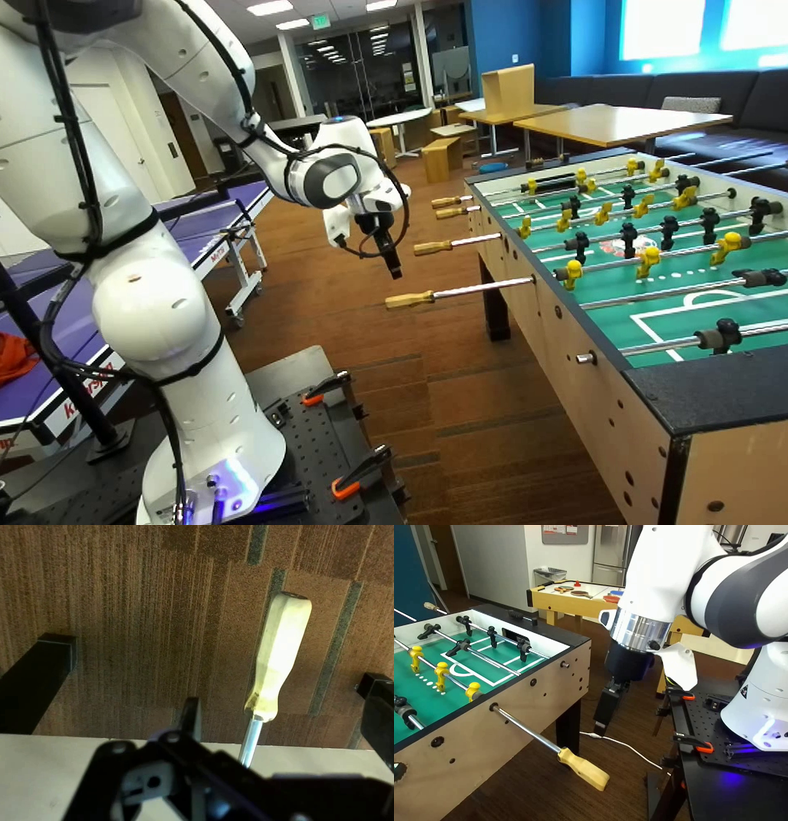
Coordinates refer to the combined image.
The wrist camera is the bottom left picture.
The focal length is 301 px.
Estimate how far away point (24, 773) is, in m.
0.470
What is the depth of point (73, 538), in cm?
90.9
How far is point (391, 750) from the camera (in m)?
0.132
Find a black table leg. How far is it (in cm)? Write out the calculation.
Location: (20, 689)
Endpoints: (5, 673), (45, 711)
Size in pixels = sqrt((45 - 5)^2 + (711 - 673)^2) = 55 px
True size ≈ 14.3 cm
Depth = focal length * true size / size in pixels = 301 * 14.3 / 55 = 78.3 cm
